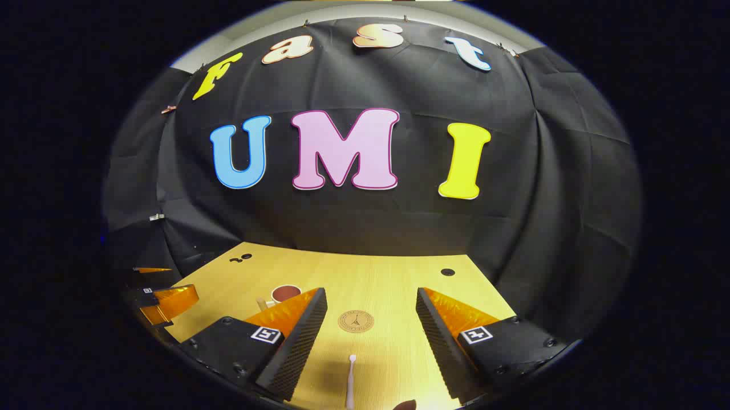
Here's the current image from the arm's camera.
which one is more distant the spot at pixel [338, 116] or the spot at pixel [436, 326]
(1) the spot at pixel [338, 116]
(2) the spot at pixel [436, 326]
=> (1)
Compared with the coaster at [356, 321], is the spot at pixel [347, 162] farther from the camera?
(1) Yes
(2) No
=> (1)
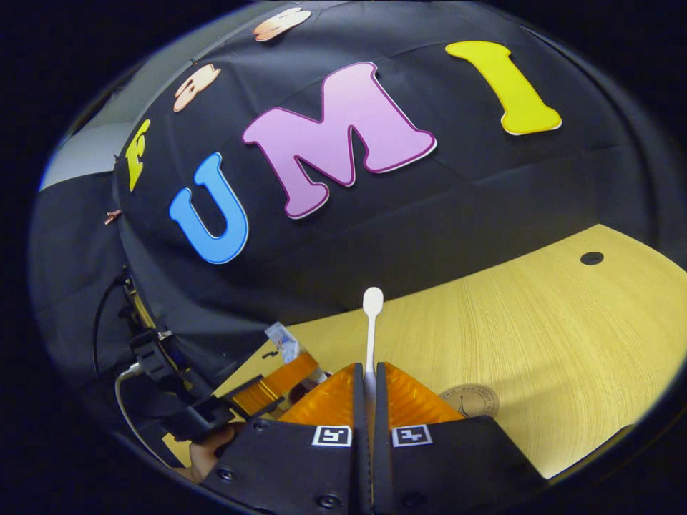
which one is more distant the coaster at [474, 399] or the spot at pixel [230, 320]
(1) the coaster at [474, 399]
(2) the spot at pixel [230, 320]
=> (2)
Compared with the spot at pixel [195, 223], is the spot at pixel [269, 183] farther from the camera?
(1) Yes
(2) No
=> (2)
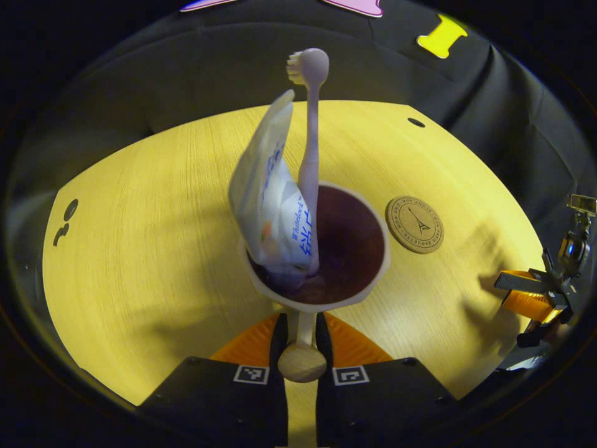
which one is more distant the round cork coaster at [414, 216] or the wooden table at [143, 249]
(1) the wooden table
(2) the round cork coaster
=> (2)
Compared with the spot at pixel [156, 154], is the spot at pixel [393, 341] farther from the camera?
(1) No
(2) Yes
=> (1)
